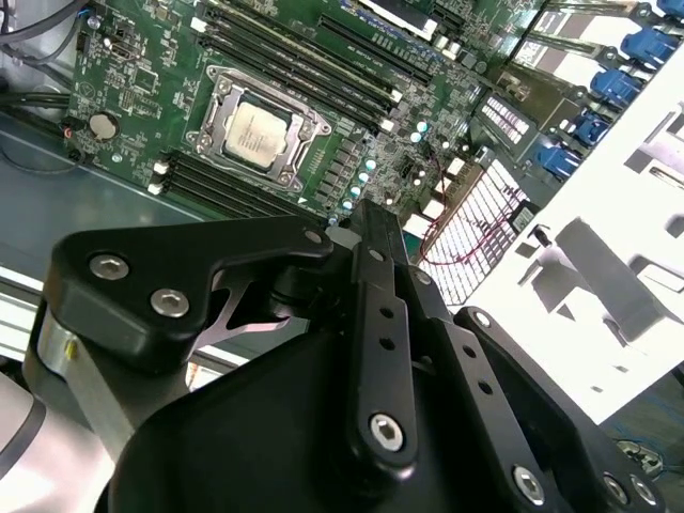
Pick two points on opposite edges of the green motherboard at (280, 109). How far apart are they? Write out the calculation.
Actual size ≈ 31.9 cm
Edges: (70, 109), (472, 109)
Apparent size = 472 − 70 = 402 px
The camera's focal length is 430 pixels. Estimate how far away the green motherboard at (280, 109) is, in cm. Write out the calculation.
Distance = focal length × actual size / apparent size = 430 × 31.9 / 402 = 34.1 cm
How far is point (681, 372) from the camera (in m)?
1.07
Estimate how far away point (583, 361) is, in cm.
48.4
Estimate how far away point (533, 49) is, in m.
0.30
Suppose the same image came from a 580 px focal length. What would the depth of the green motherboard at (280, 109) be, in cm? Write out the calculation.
Distance = focal length × actual size / apparent size = 580 × 31.9 / 402 = 46.0 cm
